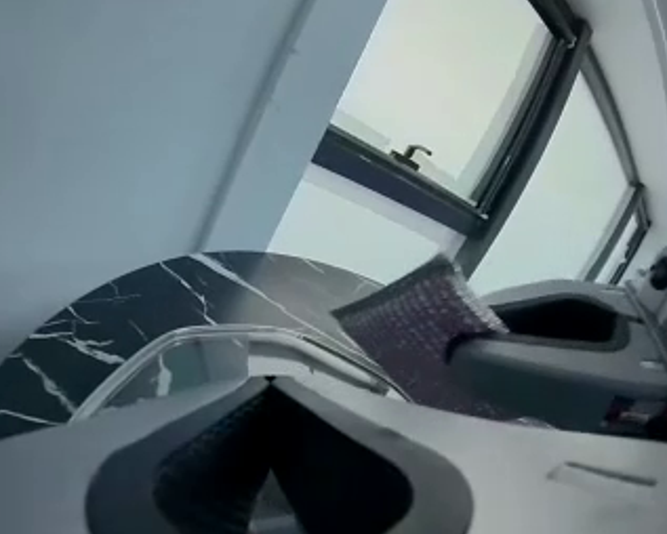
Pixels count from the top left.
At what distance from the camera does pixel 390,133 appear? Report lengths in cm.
87.5
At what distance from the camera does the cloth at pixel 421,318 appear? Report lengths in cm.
15.4
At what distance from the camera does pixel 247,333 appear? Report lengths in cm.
29.2
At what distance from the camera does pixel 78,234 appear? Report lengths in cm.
34.4
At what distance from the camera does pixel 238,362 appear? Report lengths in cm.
25.4
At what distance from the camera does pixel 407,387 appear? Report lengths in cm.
18.2
